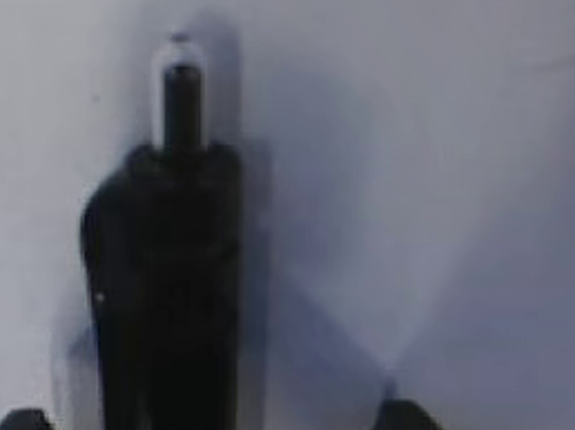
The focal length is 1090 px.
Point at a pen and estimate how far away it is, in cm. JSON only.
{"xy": [159, 235], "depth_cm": 10.4}
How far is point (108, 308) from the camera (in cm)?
10.9
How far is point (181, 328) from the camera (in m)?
0.107
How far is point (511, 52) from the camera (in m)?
0.101
